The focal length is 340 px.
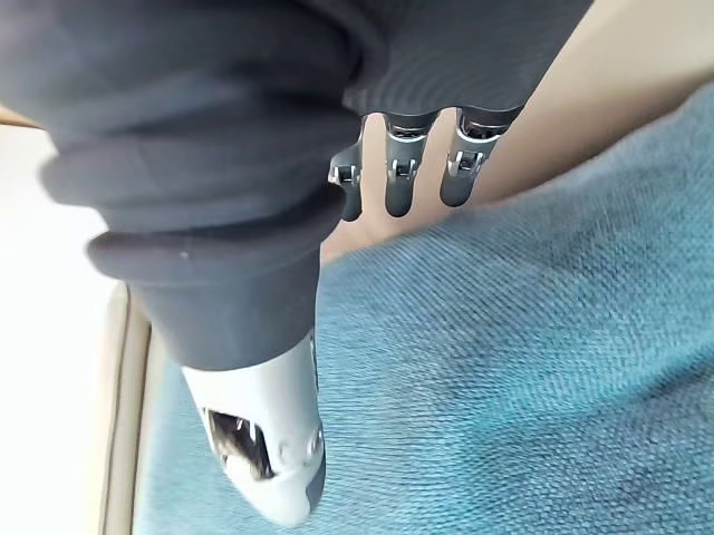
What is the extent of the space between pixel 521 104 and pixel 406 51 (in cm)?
3.4

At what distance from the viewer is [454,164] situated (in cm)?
14.6

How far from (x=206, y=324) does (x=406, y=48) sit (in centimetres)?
5.6

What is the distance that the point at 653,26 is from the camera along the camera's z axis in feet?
0.560

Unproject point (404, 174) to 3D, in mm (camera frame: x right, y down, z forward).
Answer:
(26, -49, 156)

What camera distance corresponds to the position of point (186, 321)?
6.2cm

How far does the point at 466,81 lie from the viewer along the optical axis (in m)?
0.060

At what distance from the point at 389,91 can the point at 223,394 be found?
0.228 feet

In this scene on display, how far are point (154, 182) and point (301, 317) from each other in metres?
0.037

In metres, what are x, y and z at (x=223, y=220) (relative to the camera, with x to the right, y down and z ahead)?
(-0.019, -0.009, 0.052)

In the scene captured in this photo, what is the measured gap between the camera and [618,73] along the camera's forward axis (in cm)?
17.9

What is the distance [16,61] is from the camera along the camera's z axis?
1.46 inches

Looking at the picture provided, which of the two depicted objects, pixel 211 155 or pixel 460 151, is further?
pixel 460 151

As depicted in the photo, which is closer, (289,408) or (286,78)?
(286,78)

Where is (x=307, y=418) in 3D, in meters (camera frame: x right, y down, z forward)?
(-0.010, 0.033, 0.081)

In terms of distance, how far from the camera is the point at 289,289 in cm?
6.5

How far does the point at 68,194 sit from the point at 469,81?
6.9 cm

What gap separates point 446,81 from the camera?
0.197 feet

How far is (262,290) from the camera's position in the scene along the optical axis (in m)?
0.062

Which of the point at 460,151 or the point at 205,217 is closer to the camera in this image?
the point at 205,217

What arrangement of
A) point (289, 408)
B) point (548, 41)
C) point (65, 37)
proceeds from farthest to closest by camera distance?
1. point (289, 408)
2. point (548, 41)
3. point (65, 37)

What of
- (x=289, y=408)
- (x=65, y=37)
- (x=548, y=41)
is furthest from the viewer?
(x=289, y=408)
